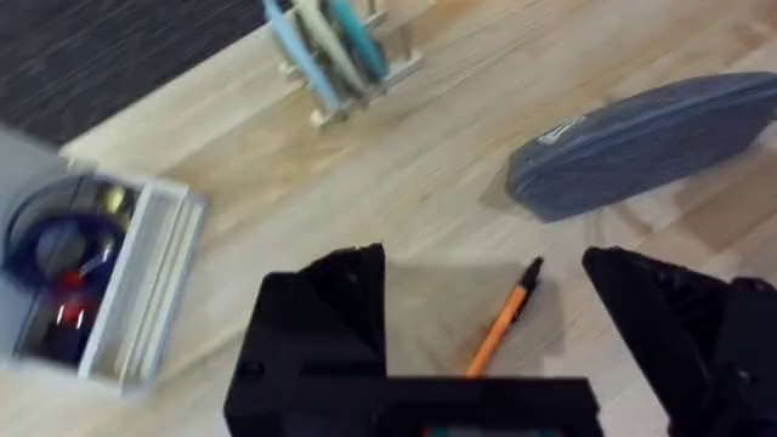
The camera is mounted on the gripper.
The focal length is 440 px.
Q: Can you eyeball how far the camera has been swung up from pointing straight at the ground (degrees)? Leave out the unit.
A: 13
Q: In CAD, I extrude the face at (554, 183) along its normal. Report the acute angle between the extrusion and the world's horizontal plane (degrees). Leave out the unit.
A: 22
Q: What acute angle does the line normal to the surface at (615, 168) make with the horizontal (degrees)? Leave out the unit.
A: 24
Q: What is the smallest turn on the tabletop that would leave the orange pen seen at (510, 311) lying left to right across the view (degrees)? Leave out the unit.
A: 56
